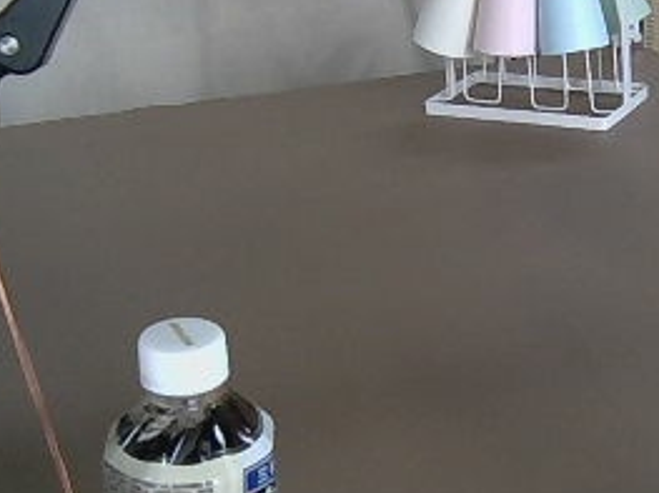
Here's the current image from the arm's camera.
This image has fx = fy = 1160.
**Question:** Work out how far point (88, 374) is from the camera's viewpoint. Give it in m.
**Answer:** That's 0.86m.

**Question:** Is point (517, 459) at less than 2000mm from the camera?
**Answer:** yep

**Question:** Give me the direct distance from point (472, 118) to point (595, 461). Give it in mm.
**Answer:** It comes to 696mm.

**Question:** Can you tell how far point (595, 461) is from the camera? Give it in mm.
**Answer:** Around 673mm.

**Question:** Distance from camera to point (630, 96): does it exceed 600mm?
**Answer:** yep

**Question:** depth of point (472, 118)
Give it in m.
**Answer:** 1.31m.

